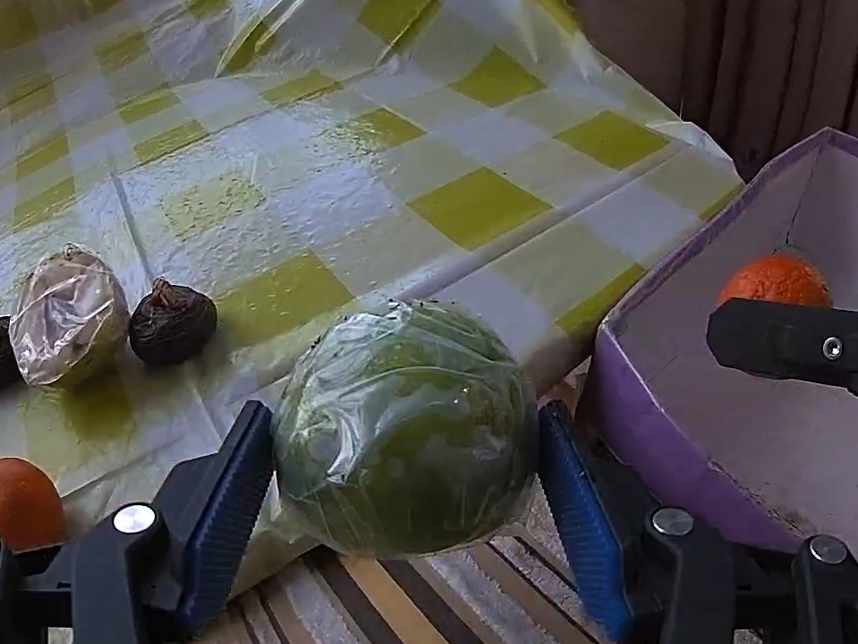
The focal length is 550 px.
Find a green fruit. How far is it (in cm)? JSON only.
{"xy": [405, 424], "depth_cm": 9.2}
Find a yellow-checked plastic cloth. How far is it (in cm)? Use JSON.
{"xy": [296, 108], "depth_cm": 39.8}
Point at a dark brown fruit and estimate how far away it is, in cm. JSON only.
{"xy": [177, 318], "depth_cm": 21.3}
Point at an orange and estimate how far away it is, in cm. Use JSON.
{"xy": [12, 501], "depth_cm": 14.2}
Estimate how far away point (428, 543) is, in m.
0.093
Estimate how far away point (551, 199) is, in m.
0.285
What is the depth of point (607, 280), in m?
0.237
